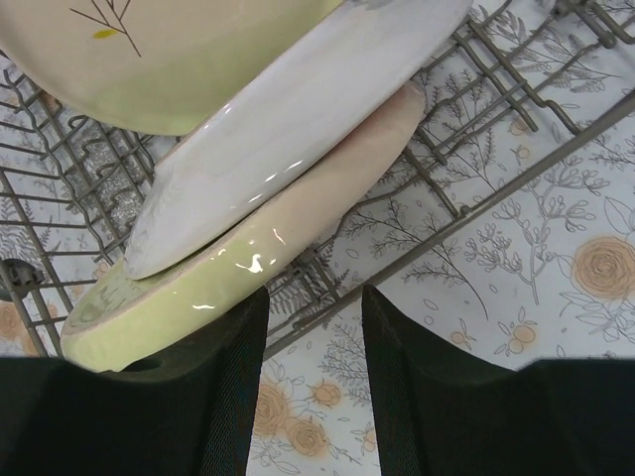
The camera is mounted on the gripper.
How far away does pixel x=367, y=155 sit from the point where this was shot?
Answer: roughly 120 mm
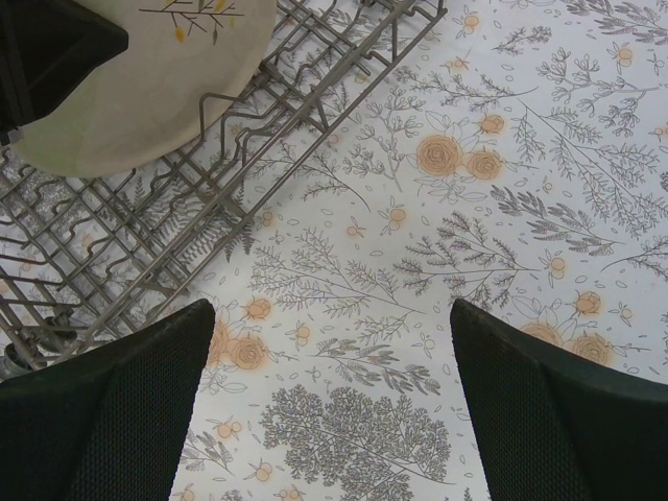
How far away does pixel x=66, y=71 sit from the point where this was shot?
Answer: roughly 216 mm
